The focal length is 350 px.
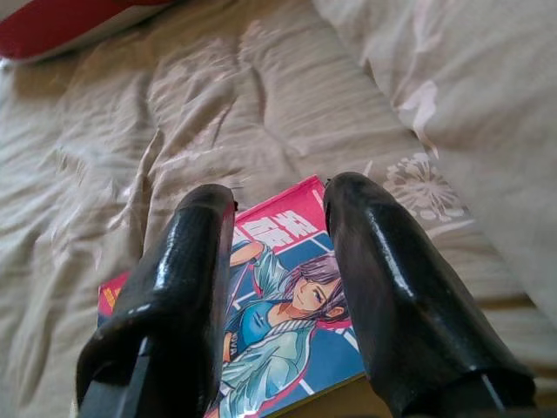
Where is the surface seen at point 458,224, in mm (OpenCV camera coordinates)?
(117, 12, 219)

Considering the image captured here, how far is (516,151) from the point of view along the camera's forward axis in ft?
0.58

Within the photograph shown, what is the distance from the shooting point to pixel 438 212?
0.754ft

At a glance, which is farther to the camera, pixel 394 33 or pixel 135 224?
pixel 135 224

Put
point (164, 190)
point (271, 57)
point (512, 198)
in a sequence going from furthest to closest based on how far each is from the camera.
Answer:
point (271, 57)
point (164, 190)
point (512, 198)

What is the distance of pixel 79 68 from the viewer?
60.6 cm

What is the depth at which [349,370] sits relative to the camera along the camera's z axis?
7.36 inches

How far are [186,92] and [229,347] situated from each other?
336 millimetres

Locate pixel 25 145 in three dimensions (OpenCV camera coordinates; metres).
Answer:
(-0.373, -0.090, 0.519)

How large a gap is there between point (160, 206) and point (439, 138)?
25.3cm

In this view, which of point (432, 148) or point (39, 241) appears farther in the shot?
point (39, 241)

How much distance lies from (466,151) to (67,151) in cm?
47.7

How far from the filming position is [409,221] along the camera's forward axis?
7.0 centimetres

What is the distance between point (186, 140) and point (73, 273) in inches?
6.91

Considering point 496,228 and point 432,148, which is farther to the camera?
point 432,148

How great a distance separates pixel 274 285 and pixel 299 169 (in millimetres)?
111

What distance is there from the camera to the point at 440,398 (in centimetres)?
6.4

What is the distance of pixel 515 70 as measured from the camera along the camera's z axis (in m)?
0.18

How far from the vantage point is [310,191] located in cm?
27.7

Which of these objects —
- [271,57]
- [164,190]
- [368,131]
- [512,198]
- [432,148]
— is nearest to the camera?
[512,198]

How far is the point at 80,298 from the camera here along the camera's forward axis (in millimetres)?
306

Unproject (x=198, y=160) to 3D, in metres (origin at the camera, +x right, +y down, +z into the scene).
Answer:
(-0.079, -0.047, 0.363)

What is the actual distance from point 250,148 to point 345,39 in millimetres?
148
